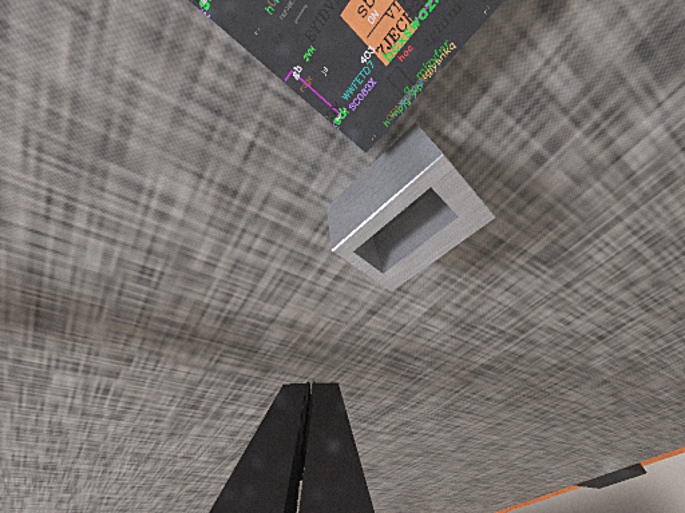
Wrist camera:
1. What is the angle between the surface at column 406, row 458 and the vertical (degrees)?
90°
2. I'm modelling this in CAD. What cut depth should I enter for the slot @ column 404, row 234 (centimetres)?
3.2 centimeters
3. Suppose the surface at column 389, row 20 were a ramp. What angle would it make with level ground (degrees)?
0°
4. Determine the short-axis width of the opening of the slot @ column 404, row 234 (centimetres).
2.4 centimeters
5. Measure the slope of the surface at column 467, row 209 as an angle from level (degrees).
0°
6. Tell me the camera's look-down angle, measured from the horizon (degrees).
50°
